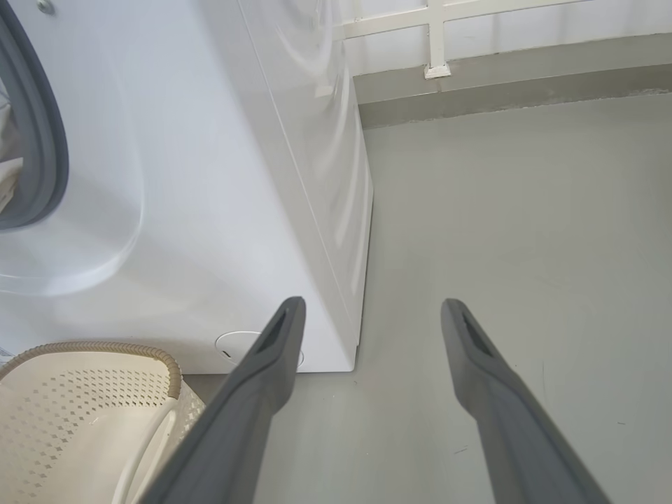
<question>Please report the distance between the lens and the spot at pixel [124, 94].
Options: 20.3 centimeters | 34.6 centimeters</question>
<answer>20.3 centimeters</answer>
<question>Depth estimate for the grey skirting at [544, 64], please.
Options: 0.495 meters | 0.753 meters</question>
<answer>0.753 meters</answer>
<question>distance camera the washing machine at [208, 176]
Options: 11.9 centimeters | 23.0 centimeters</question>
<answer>23.0 centimeters</answer>
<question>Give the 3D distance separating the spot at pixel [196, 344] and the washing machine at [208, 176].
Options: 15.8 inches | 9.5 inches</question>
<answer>9.5 inches</answer>
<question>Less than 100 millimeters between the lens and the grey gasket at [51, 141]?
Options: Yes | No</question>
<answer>No</answer>
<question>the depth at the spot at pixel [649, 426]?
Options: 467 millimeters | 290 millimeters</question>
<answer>290 millimeters</answer>
